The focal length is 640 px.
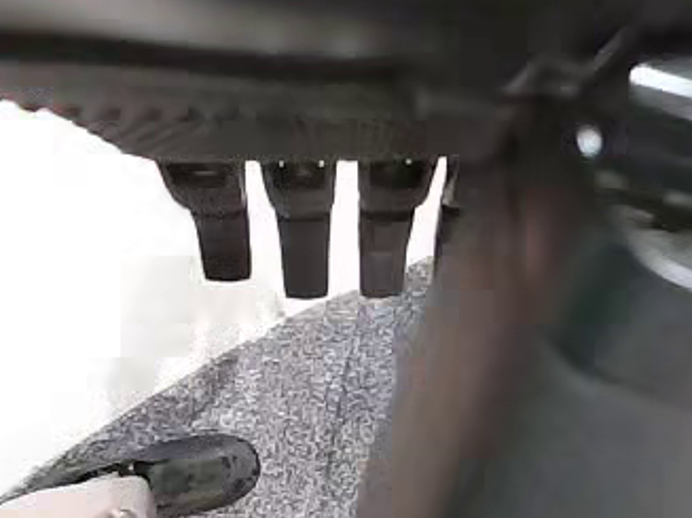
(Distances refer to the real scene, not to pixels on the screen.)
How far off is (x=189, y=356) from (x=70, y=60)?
1.932 ft

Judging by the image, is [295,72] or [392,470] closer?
[295,72]

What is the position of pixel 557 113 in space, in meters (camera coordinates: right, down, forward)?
(0.021, -0.014, 0.065)

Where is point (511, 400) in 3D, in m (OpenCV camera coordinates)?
(0.019, 0.017, 0.072)

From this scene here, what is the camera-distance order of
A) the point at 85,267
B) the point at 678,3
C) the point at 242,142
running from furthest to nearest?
the point at 85,267
the point at 242,142
the point at 678,3

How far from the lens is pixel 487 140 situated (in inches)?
2.68

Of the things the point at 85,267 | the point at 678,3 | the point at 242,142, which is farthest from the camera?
the point at 85,267

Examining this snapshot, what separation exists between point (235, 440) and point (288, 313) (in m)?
0.137

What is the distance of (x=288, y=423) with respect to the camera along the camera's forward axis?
0.624 metres

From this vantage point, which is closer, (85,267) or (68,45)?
(68,45)

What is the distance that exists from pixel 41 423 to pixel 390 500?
582 mm

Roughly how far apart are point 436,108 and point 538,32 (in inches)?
0.45

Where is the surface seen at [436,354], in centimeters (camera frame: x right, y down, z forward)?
(1.2, 1.3, 8.6)

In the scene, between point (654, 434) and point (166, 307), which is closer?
point (654, 434)

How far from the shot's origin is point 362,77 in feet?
0.204

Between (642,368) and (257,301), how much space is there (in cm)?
60.2

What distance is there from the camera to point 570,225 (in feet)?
0.213

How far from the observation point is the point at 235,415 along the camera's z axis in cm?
61.7

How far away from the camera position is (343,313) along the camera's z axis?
0.663 m

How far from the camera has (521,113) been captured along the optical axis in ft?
0.217

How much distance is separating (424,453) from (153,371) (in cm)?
57.0

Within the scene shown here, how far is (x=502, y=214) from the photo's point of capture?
0.073 meters

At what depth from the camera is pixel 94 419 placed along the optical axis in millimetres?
593
